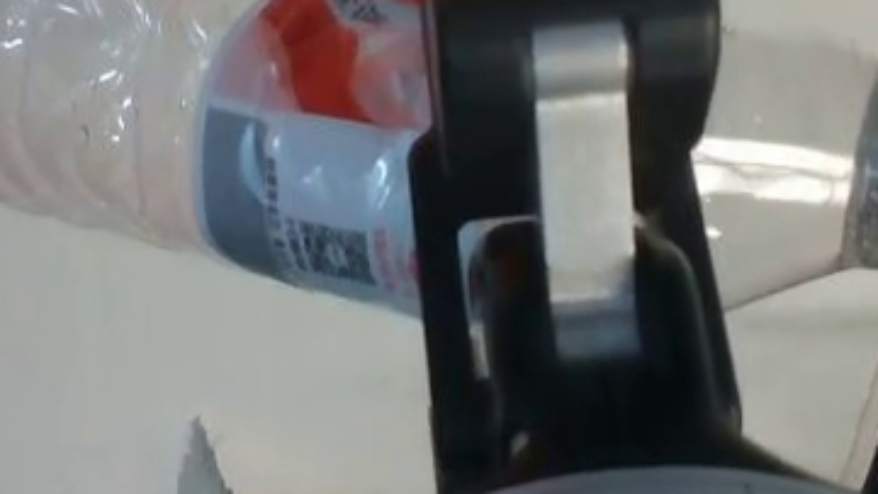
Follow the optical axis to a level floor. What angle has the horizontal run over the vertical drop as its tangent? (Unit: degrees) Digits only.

51

